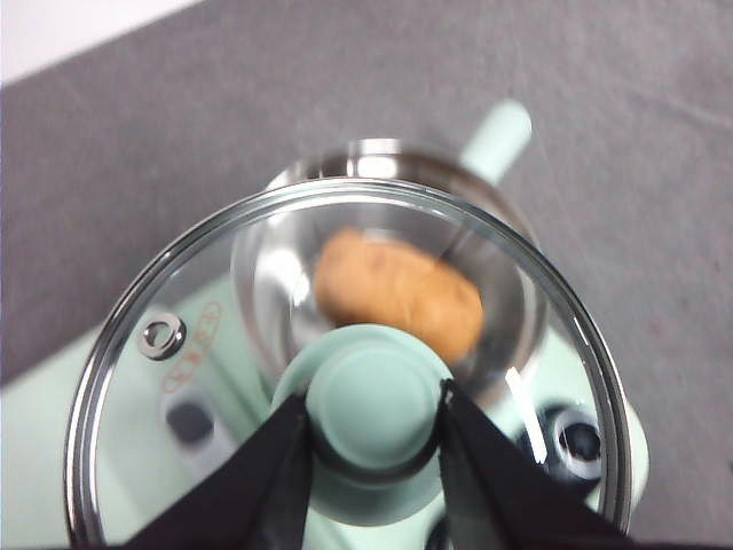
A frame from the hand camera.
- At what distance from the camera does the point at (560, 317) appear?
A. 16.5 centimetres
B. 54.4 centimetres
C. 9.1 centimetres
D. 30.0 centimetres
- A. 16.5 centimetres
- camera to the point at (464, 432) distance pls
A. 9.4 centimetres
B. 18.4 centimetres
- A. 9.4 centimetres
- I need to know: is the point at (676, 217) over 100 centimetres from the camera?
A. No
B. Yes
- A. No
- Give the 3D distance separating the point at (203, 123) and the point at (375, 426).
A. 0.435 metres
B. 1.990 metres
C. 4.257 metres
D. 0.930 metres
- A. 0.435 metres
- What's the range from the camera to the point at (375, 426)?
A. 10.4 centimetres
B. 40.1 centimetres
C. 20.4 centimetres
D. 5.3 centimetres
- A. 10.4 centimetres
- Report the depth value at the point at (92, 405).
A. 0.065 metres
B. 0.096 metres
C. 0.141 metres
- C. 0.141 metres
